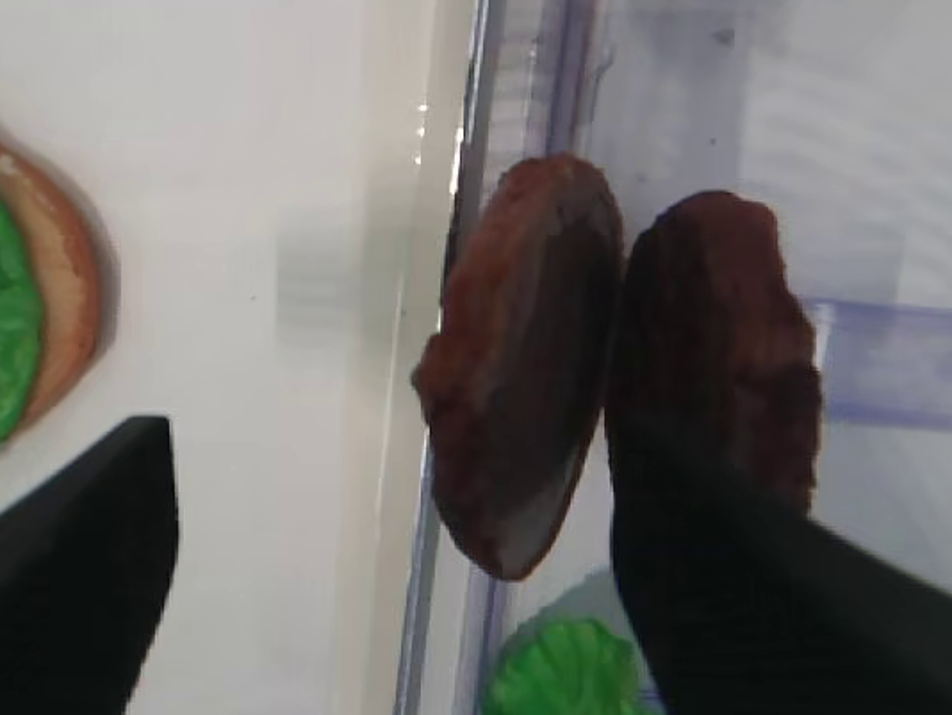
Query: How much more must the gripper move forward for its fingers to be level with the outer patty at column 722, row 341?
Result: Approx. 3.5 cm.
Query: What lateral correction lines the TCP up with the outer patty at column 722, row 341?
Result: Best guess: 5.8 cm right.
